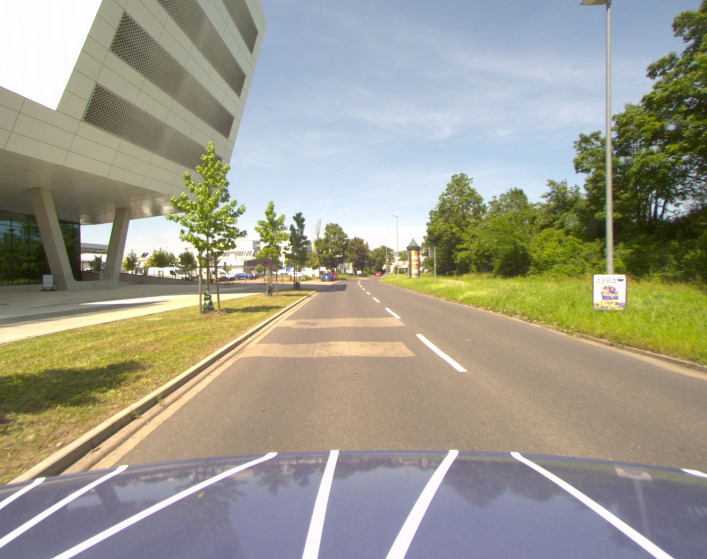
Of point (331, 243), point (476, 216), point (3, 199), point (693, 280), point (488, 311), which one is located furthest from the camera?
point (331, 243)

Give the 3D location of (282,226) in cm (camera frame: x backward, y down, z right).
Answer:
(-2014, -307, -417)

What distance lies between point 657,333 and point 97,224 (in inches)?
1648

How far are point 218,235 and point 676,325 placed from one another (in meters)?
11.8

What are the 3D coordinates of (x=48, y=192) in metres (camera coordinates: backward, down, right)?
(-21.91, -5.67, -20.07)

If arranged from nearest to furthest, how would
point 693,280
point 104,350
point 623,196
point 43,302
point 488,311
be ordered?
point 104,350
point 488,311
point 43,302
point 693,280
point 623,196

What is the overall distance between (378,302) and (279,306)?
14.7 feet

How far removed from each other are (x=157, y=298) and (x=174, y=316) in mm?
11046

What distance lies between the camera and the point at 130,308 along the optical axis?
15056mm

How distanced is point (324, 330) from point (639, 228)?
29.0 m

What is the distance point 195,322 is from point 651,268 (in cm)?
2665

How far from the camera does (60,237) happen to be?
74.7 feet

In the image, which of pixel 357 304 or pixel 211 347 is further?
pixel 357 304

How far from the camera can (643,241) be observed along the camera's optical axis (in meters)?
24.9

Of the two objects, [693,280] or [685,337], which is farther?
[693,280]

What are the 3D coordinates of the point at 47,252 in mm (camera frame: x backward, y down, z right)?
(-22658, -1792, -20785)

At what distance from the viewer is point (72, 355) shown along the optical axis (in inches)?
246

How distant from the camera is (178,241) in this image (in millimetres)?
10365

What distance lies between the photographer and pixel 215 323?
401 inches

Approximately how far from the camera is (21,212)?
26472mm

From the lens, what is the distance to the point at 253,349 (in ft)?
25.0

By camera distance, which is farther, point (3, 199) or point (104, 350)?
point (3, 199)

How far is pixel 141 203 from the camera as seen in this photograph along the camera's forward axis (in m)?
27.9
